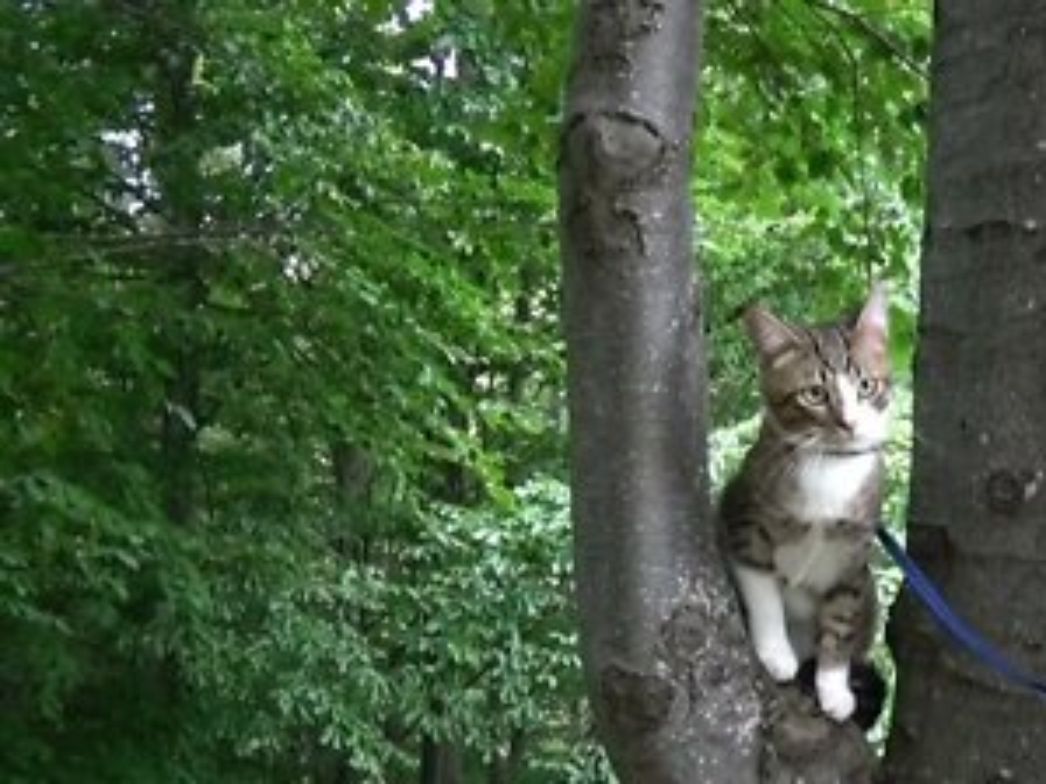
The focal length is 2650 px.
**Question:** Next: the tabby cat at (813, 498) or the surface at (1019, 491), which is closer to the camera?
**Answer:** the surface at (1019, 491)

**Question:** Work out how far the surface at (676, 29) is from the camera's viewpoint.
**Answer:** approx. 159 cm

**Question:** Find the real distance, not the image one, between the surface at (1019, 491) and the tabby cat at (813, 498).
**Answer:** approx. 42 cm

**Question:** Range to the surface at (592, 537)?
**Answer:** approx. 158 cm

**Question:** I'd like the distance from the camera to the surface at (690, 642).
**Answer:** approx. 156 cm

**Question:** how far apart the surface at (690, 642) and the surface at (676, 29)
**Answer:** approx. 37 cm

